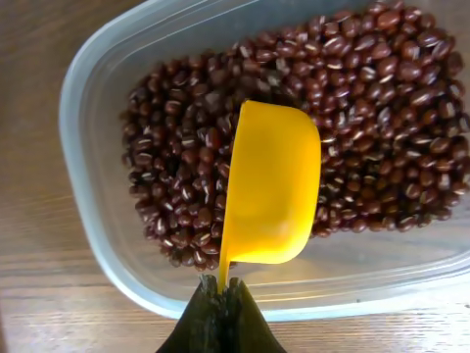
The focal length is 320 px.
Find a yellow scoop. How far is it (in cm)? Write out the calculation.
Location: (275, 158)
Endpoints: (264, 263), (282, 107)
Apparent size = sqrt((282 - 264)**2 + (263 - 107)**2) = 157 px
True size ~ 5.3 cm
Distance from the camera = focal length * true size / apparent size = 320 * 5.3 / 157 = 10.8 cm
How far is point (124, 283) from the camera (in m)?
0.127
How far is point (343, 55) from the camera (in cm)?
12.4
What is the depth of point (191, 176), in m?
0.140
